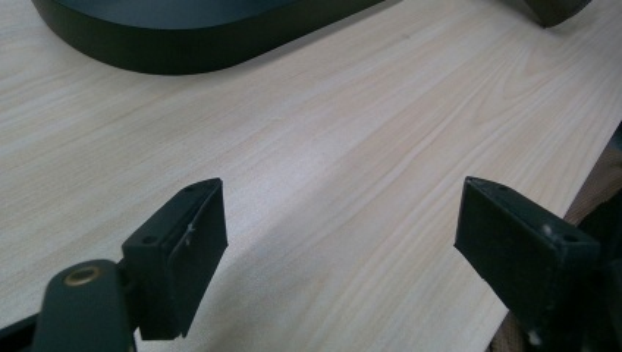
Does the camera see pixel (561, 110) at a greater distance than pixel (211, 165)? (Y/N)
Y.
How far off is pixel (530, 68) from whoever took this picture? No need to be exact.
Around 24 centimetres.
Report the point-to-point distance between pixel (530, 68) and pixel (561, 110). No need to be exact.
Around 4 centimetres.
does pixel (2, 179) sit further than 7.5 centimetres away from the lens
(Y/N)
Y.
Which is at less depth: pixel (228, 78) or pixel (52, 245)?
Pixel (52, 245).
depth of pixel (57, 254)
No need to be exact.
Around 12 centimetres.
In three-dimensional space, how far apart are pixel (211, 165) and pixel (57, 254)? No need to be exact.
Around 7 centimetres.
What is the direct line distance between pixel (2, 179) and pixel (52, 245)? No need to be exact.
Around 4 centimetres.
